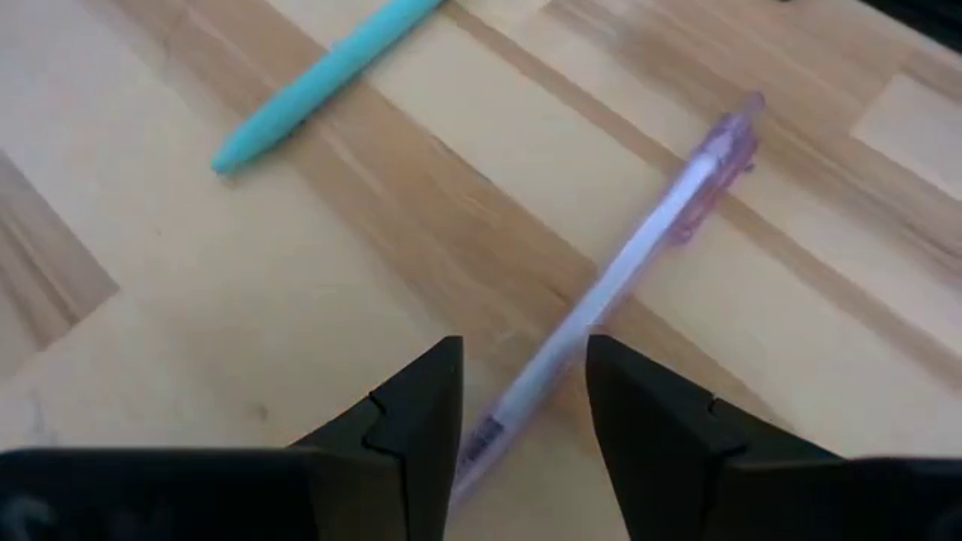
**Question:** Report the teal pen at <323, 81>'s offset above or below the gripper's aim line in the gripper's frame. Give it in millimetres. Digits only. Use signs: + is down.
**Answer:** -60

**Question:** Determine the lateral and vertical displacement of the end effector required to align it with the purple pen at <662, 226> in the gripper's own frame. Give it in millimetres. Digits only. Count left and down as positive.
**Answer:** -35, -25

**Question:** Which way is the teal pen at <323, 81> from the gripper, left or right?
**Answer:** left

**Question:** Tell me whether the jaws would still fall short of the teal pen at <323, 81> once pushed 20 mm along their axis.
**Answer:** Yep.

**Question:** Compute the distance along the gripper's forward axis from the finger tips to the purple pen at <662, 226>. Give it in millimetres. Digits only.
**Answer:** 24

